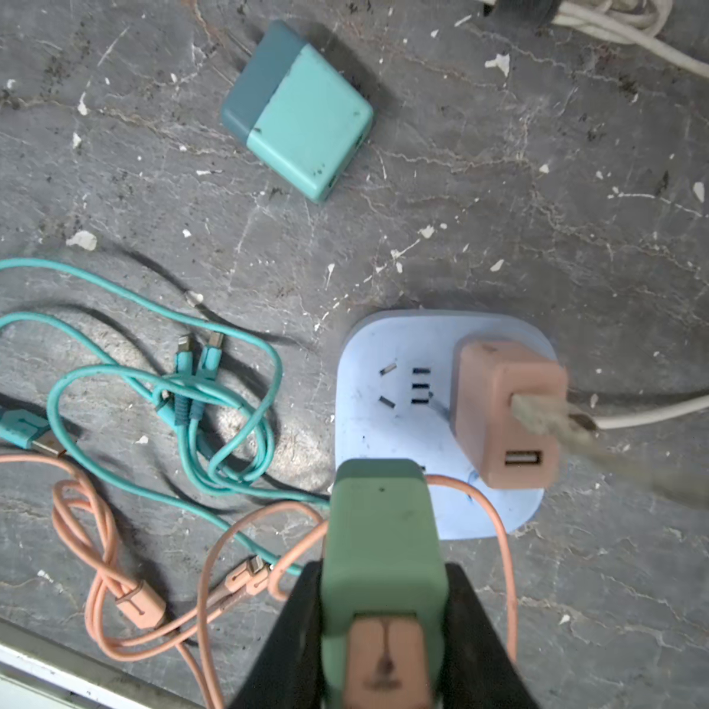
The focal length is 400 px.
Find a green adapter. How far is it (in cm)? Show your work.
Position in the image: (295, 111)
Edge pixels: (260, 158), (332, 68)
Apparent span = √((332 - 260)² + (158 - 68)²) = 115 px
Physical span ≈ 4.1 cm
Depth = focal length × physical span / apparent span = 400 × 4.1 / 115 = 14.3 cm
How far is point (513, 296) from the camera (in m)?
0.195
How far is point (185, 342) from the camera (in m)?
0.186
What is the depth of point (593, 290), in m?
0.197
